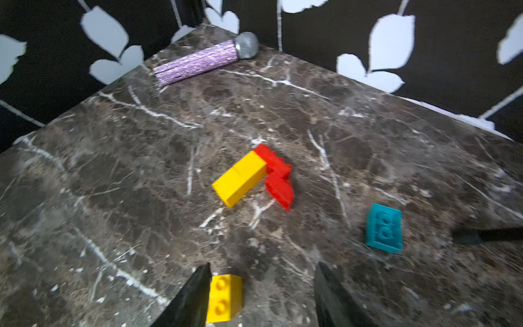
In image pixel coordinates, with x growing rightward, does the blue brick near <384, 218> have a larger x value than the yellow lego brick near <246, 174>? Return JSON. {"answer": "yes"}
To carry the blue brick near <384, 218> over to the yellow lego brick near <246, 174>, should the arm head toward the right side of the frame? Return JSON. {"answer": "no"}
